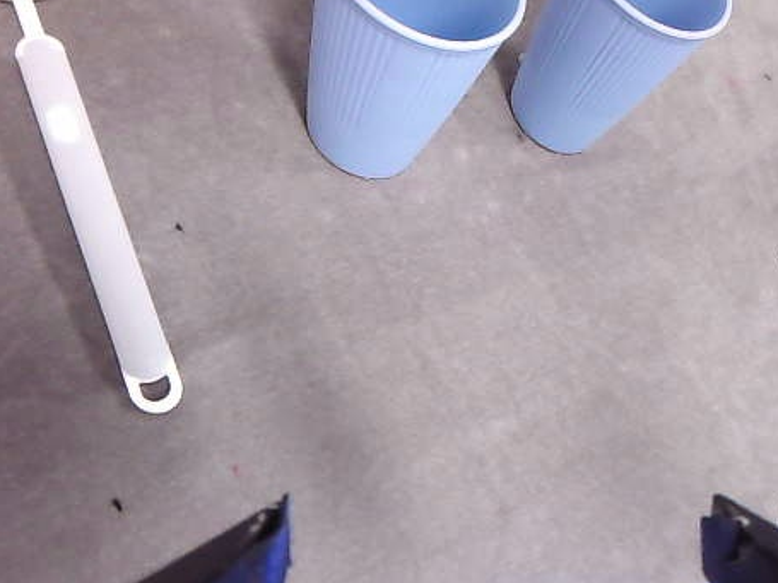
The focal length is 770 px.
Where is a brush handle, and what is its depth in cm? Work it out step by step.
Position in the image: (89, 221)
Opposite edges: (31, 37), (163, 411)
Size in the image = √((163 - 31)² + (411 - 37)²) = 397 px
Actual size ≈ 16.5 cm
Depth = focal length · actual size / size in the image = 770 · 16.5 / 397 = 32.0 cm
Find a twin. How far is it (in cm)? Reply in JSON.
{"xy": [392, 69], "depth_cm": 30.4}
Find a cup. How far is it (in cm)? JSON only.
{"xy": [609, 52], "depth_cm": 35.5}
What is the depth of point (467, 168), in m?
0.41
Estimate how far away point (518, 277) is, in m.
0.40
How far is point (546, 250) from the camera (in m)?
0.41
